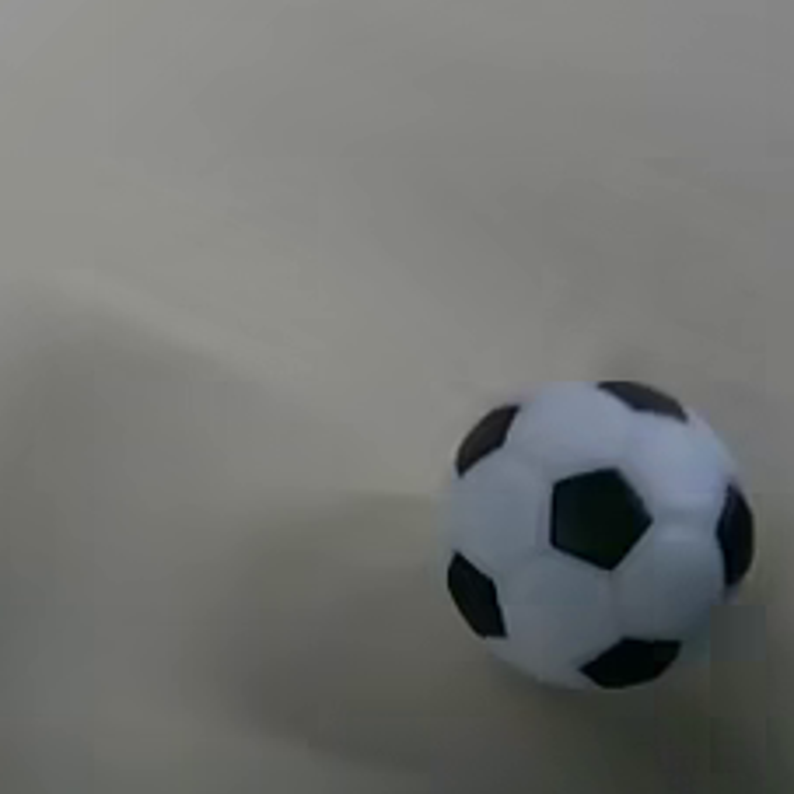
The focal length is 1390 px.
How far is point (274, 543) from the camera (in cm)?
10.8
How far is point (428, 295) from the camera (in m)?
0.12
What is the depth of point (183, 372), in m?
0.12
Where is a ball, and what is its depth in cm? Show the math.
Pixel: (603, 519)
Edge pixels: (449, 535), (753, 535)
Apparent size = 753 − 449 = 304 px
True size ≈ 2.1 cm
Distance from the camera = focal length × true size ÷ apparent size = 1390 × 2.1 ÷ 304 = 9.6 cm
